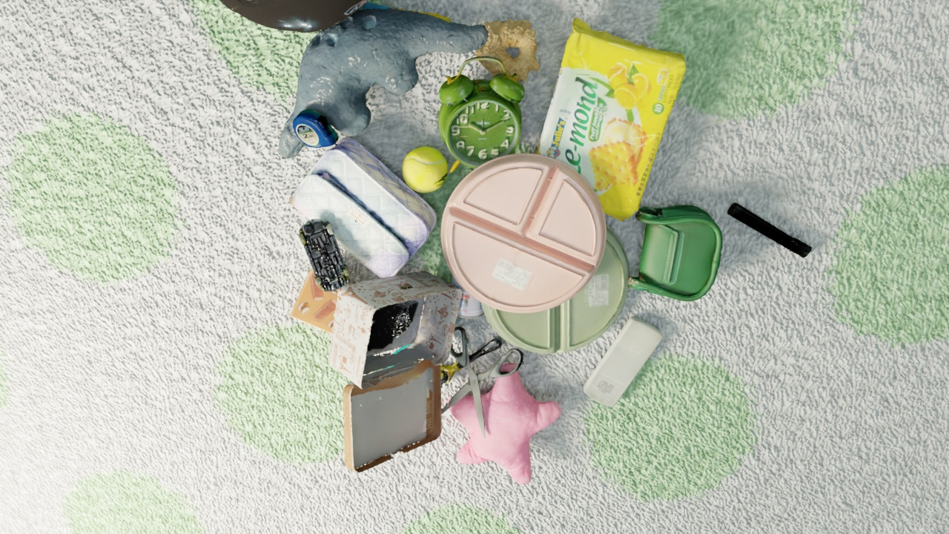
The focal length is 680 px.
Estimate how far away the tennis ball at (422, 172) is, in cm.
96.6
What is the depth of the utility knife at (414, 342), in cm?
108.5
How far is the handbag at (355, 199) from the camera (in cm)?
98.4
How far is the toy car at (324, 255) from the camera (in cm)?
96.3
